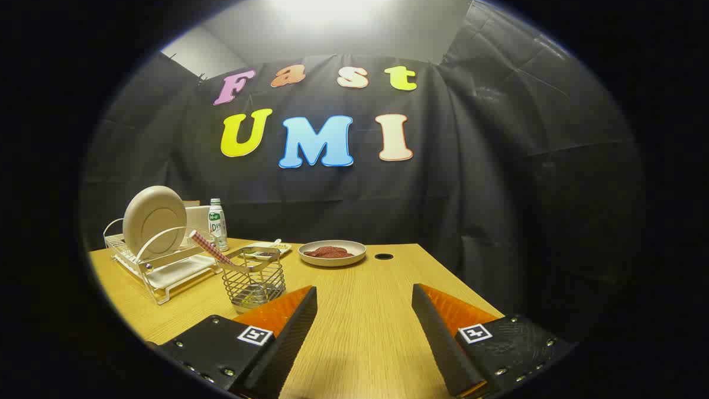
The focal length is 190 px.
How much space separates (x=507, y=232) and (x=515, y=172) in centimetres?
24.8

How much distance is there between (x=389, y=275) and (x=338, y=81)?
3.744 ft

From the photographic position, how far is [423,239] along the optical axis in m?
0.84

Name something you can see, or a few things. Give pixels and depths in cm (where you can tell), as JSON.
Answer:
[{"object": "spoon", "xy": [211, 248]}, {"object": "small tray", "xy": [271, 249]}, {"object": "wooden table", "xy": [362, 323], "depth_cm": 20.5}, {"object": "white wire dish rack", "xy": [160, 266]}, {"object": "beige plate", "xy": [155, 219]}, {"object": "green label", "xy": [218, 223], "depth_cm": 52.4}]

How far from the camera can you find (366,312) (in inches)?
9.12

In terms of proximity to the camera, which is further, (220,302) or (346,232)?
(346,232)

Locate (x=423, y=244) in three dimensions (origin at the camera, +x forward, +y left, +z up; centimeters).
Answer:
(83.4, -31.9, -23.6)

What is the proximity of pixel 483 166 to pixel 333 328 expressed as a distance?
0.83 metres

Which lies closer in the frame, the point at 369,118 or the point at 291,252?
the point at 291,252

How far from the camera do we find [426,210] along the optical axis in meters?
0.84

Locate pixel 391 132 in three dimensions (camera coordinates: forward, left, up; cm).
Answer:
(90.4, -18.0, 38.9)

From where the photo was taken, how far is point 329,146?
884 mm

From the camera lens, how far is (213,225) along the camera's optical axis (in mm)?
512

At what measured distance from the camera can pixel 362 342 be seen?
0.530 feet

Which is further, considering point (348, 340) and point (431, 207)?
point (431, 207)

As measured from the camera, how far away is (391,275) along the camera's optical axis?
1.212 ft

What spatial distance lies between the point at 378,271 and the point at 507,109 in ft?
2.67

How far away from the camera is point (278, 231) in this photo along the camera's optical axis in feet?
2.71
